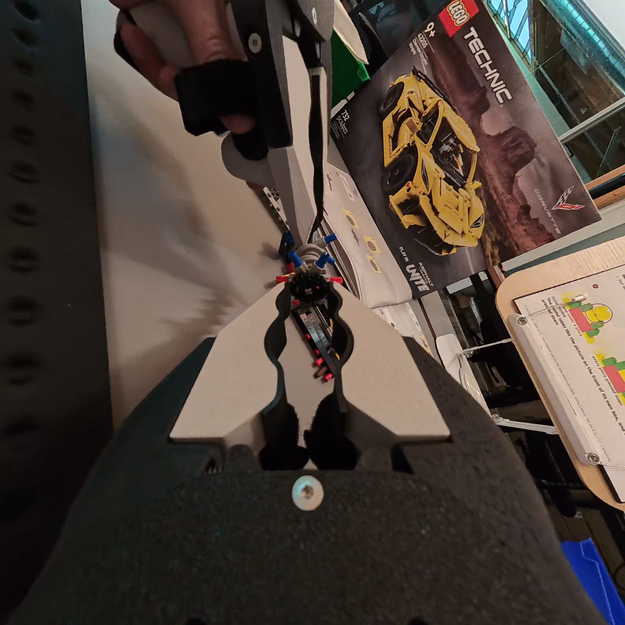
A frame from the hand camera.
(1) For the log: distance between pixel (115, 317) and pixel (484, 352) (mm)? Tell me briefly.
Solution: Looks like 2383 mm.
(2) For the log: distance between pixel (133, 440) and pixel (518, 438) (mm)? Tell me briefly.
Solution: Looks like 2834 mm.
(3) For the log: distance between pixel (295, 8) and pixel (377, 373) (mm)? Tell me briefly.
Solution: Looks like 160 mm.
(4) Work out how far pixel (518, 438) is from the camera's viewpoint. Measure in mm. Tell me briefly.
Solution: Around 2108 mm.
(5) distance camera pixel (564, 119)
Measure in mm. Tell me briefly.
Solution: Roughly 3279 mm from the viewpoint.
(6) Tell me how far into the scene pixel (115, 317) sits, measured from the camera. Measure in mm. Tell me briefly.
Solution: I'd say 136 mm.
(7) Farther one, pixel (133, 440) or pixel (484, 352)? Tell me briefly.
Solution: The more distant is pixel (484, 352).
